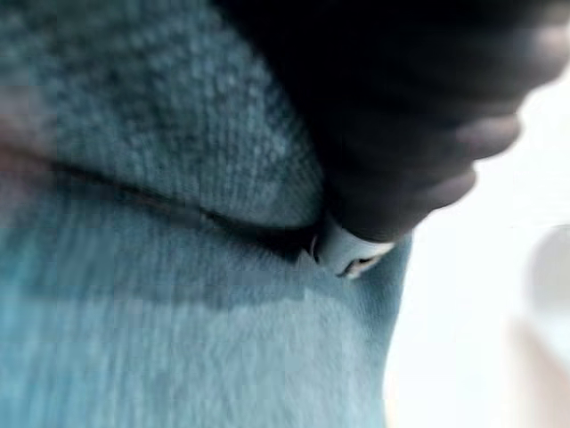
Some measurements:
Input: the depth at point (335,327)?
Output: About 11.4 cm.
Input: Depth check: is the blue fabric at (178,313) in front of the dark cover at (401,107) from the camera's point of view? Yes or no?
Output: no
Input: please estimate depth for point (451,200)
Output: Estimated at 6.3 cm.
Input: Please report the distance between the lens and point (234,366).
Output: Point (234,366) sits about 8.0 cm away.
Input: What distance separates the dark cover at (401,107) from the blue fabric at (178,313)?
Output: Roughly 7.3 cm in a straight line.
